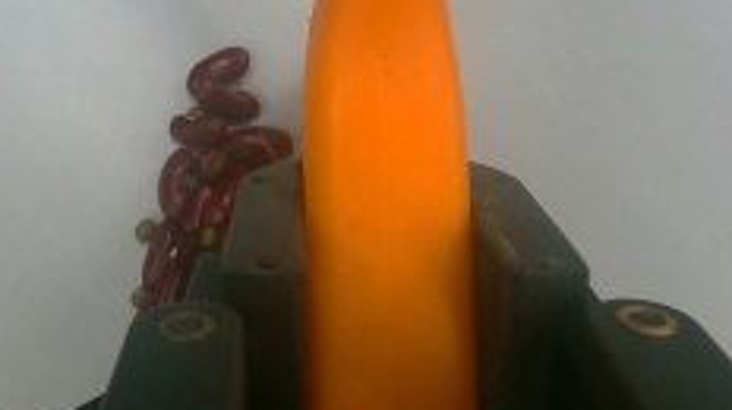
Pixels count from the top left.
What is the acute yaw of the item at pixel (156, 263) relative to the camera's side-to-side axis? about 65°
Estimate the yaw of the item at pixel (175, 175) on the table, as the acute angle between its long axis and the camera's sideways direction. about 84°
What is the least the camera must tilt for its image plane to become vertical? about 78°
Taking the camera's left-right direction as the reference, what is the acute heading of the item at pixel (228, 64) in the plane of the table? about 29°
